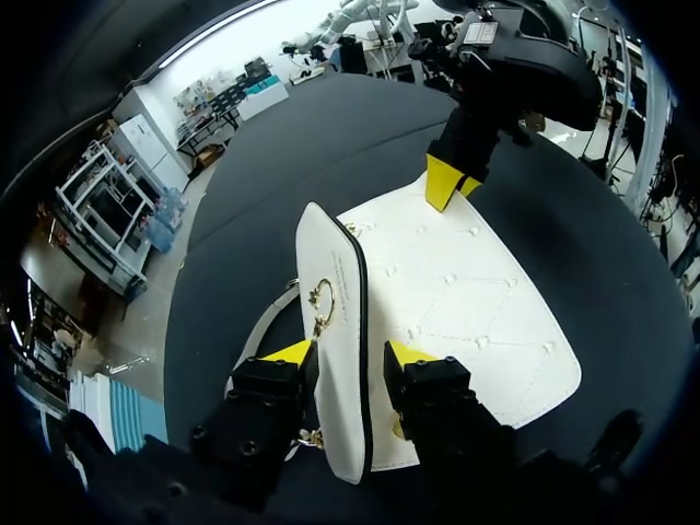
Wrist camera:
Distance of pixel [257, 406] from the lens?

6.5 centimetres

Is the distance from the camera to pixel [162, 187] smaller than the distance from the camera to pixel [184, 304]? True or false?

false

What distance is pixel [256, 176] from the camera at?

45.5 centimetres

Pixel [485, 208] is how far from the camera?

21.7 centimetres

